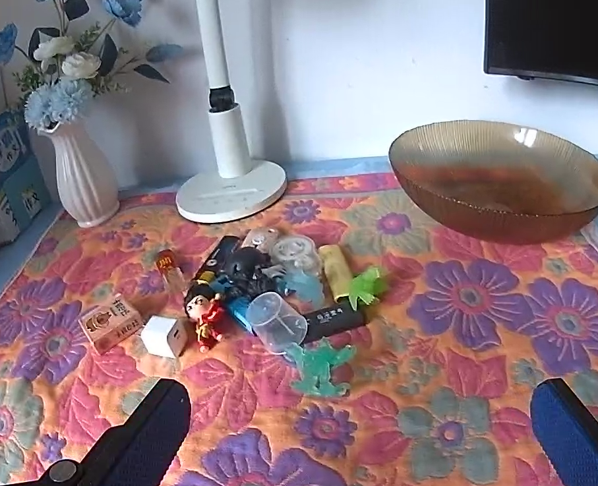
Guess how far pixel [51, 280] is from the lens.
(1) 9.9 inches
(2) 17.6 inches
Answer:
2
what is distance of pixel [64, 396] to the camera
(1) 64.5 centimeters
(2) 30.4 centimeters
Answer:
2
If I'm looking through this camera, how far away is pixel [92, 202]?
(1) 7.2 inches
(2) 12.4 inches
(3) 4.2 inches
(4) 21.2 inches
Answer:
4
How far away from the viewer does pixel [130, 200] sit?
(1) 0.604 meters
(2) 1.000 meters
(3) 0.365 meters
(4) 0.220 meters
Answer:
1
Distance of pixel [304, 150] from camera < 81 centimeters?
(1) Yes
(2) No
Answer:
1
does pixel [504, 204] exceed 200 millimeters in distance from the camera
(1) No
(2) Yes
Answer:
2
